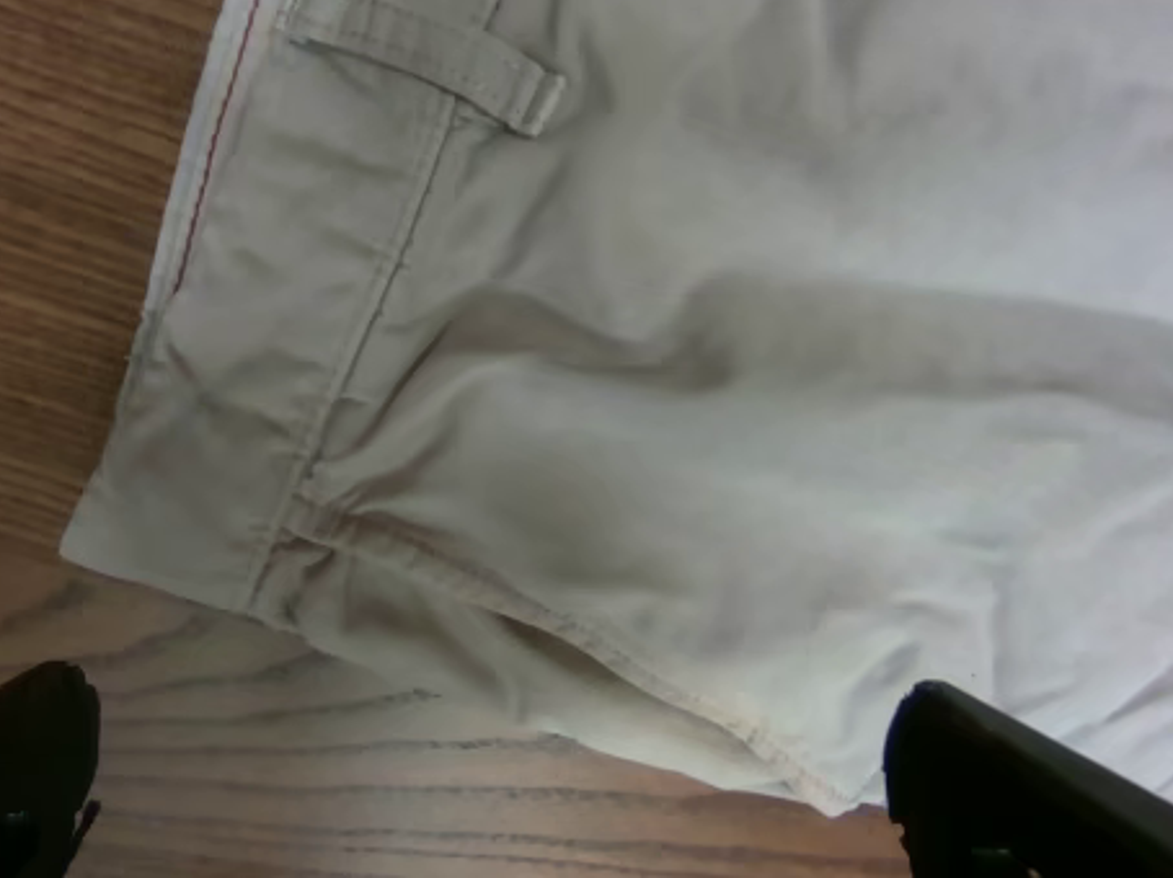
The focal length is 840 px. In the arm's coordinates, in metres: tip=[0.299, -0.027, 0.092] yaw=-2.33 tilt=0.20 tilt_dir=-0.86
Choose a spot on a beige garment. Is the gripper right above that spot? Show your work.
Beige garment: pixel (722, 388)
Spot straight below the gripper: (487, 474)
Error right in the picture ≈ 0.051 m
Error up in the picture ≈ 0.016 m
Picture right, in the arm's axes = (cos(yaw), sin(yaw)) = (cos(-2.33), sin(-2.33)) = (-0.688, -0.725)
Picture up, in the arm's axes = (-sin(yaw), cos(yaw)) = (0.725, -0.688)
Move = error right * picture right + error up * picture up = 0.051 * (-0.688, -0.725) + 0.016 * (0.725, -0.688) = (-0.023, -0.048) m
Goal = tip + move = (0.299, -0.027) + (-0.023, -0.048) = (0.276, -0.075) m
Length of the move = sqrt((-0.023)^2 + (-0.048)^2) = 0.053 m
Lined up (within 0.02 m)? 0.053 >= 0.02, so no
